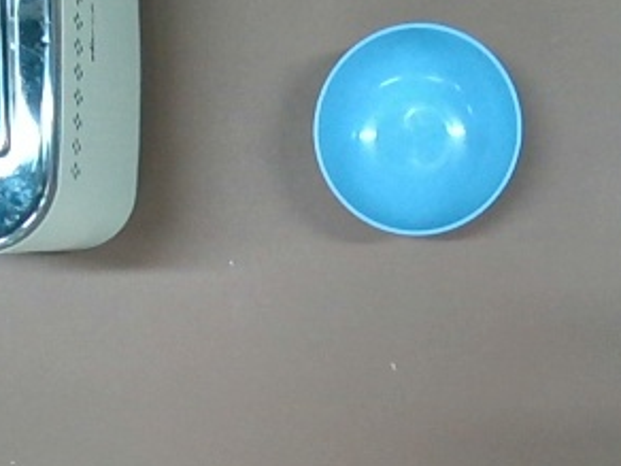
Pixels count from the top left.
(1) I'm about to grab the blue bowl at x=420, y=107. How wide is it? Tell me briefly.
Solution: Maybe 13.7 centimeters.
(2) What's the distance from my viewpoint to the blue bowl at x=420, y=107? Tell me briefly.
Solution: Close to 57.2 centimeters.
